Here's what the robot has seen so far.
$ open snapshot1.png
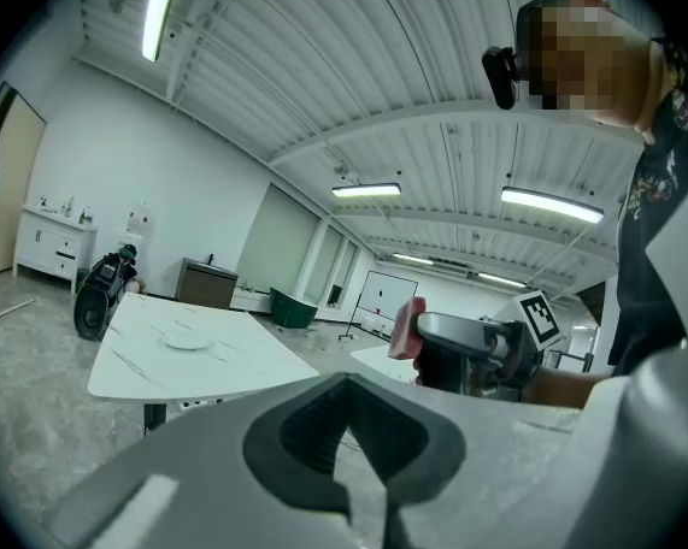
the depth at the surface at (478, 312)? 3.92 m
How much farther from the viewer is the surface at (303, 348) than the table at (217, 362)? 2.33 m
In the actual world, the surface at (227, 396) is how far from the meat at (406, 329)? 0.49 m
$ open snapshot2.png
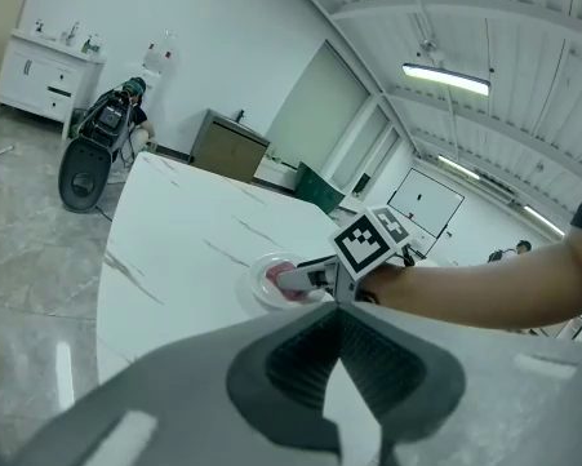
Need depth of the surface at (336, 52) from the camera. 2.29 m
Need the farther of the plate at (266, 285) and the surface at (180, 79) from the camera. The surface at (180, 79)
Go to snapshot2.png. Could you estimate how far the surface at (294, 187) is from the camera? 3.47 m
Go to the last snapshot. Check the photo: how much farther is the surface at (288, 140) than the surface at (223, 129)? 1.03 m
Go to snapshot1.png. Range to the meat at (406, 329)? 0.17 m
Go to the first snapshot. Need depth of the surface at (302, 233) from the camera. 4.12 m
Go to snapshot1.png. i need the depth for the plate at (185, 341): 0.49 m
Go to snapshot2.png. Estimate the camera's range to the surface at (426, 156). 3.78 m
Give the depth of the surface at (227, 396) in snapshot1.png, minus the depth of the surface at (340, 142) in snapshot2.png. -3.20 m
